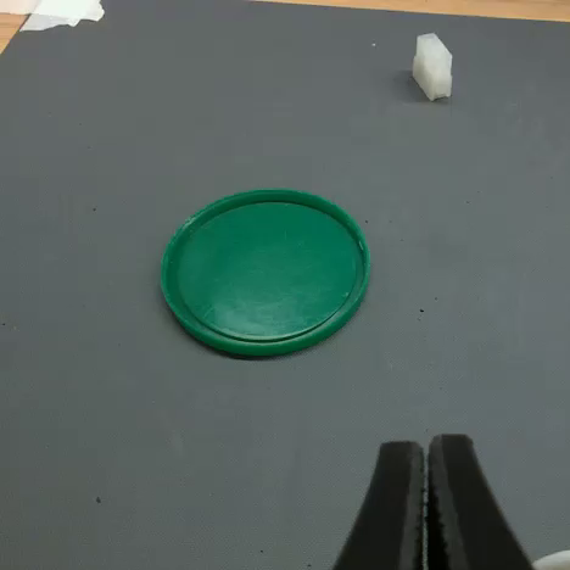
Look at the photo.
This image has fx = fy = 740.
### If the photo were rotated a quarter turn clockwise, would the white terminal end up nearer the top or bottom?
bottom

### Would moving the gripper leftward in the image take it from the green lid toward the white terminal?
no

### If this photo were flipped upside down, would the green lid appear above the white terminal?
yes

### Held up at the same distance, which would hide a smaller area of the wall behind it, the white terminal or the green lid?
the white terminal

### Which of the white terminal or the green lid would need the larger backdrop to be photographed in full?
the green lid

